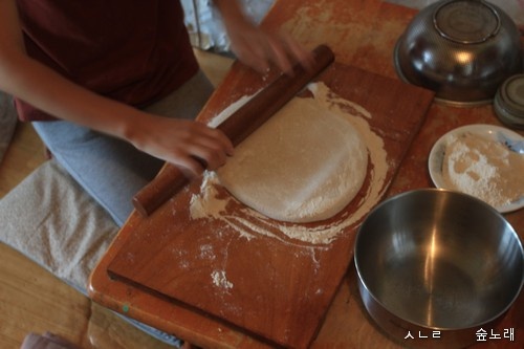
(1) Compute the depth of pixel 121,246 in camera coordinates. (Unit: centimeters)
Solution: 122.4
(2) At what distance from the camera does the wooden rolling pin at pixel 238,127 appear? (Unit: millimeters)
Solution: 1293
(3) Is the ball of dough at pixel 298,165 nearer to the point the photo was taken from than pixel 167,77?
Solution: yes
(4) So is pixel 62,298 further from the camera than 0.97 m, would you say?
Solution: yes
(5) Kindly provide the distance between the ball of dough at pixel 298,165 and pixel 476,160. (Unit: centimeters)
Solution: 25.7
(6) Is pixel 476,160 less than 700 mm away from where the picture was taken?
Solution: no
